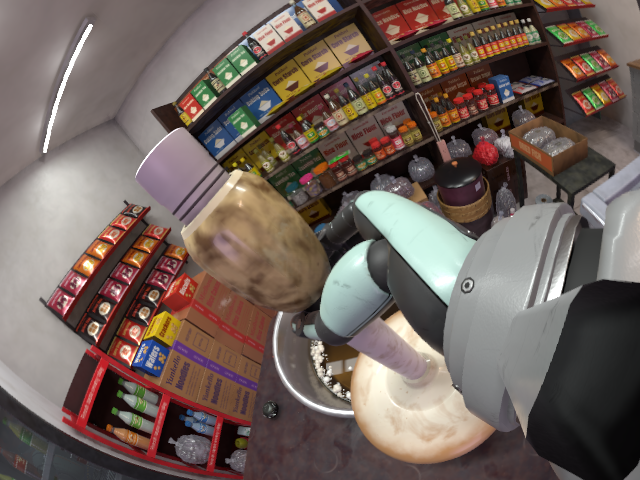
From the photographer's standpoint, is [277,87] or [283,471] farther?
[277,87]

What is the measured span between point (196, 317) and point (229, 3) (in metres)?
2.40

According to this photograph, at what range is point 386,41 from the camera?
113.6cm

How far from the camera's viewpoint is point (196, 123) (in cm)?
153.4

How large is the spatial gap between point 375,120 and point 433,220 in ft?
6.35

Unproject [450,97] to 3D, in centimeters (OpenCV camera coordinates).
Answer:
(106.0, -115.7, 152.2)

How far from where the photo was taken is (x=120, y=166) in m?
1.75

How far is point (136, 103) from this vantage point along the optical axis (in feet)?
5.52

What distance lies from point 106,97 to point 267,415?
8.784 feet

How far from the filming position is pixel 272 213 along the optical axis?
4.59 inches

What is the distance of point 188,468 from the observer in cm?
64.1

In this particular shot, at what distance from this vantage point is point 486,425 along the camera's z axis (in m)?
0.20

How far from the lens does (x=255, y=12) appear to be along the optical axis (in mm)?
1265

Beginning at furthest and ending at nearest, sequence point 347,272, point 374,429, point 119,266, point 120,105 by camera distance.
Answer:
point 120,105, point 119,266, point 374,429, point 347,272

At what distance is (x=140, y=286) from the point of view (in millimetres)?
1598

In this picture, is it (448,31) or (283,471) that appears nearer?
(283,471)

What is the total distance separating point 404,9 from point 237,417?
9.847 ft

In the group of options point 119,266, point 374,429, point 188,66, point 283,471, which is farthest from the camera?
point 188,66

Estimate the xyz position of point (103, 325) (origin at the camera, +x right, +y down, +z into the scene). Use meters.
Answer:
(-1.430, 0.565, 1.065)

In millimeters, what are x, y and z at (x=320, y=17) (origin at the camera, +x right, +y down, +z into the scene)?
(3, -1408, 1068)

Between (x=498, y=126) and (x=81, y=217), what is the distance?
3.67 m

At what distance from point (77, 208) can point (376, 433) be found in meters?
2.35

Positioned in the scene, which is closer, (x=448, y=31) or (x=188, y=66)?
(x=448, y=31)
